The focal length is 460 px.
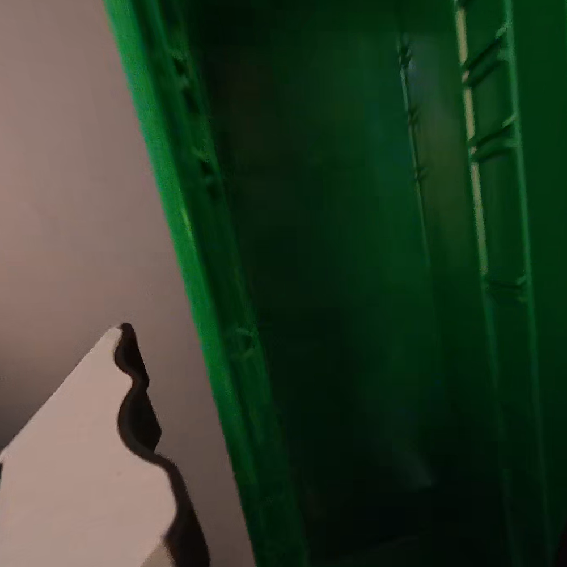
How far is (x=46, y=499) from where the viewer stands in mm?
78

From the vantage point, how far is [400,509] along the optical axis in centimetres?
19.3

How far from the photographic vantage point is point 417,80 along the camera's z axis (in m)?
0.176

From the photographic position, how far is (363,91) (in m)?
0.187

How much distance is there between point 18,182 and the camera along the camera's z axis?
8.12 inches

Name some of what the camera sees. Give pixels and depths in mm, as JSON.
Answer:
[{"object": "green bin", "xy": [351, 220], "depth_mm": 189}]

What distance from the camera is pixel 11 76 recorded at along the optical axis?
0.671 feet

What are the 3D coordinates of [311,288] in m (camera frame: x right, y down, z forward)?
(0.015, 0.004, 0.189)

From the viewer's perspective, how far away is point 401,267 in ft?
0.621

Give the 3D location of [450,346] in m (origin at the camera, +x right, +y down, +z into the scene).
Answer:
(0.072, 0.027, 0.179)

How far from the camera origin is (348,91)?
0.187 metres
